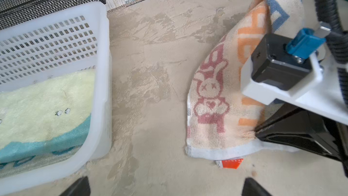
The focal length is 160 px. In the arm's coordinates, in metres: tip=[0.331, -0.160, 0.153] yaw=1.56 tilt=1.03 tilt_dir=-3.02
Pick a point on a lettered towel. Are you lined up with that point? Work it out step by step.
Lettered towel: at (216, 98)
Going straight down, the gripper lands at: (186, 178)
Gap right in the picture ≈ 0.052 m
Gap up in the picture ≈ 0.093 m
Picture right, in the arm's axes = (cos(yaw), sin(yaw)) = (cos(1.56), sin(1.56)) = (0.011, 1.000)
Picture up, in the arm's axes = (-sin(yaw), cos(yaw)) = (-1.000, 0.011)
Move = gap right × picture right + gap up × picture up = 0.052 × (0.011, 1.000) + 0.093 × (-1.000, 0.011) = (-0.092, 0.053) m
New position = tip + move = (0.331, -0.160) + (-0.092, 0.053) = (0.239, -0.107) m
Distance to move = √((-0.092)² + 0.053²) = 0.106 m
Lined up (within 0.02 m)? 0.106 ≥ 0.02, so no
